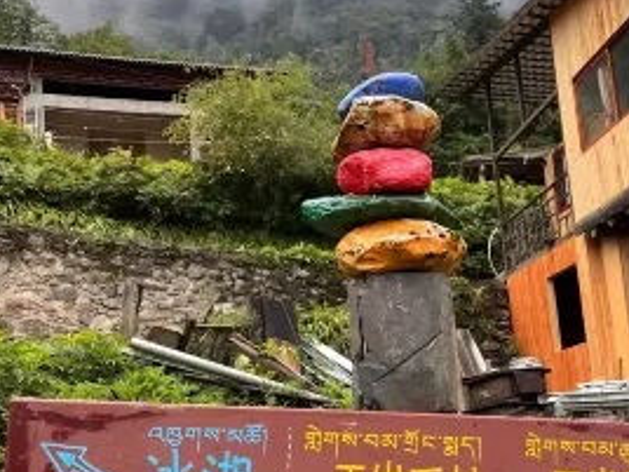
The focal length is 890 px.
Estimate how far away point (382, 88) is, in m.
3.930
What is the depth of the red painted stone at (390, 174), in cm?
370.1
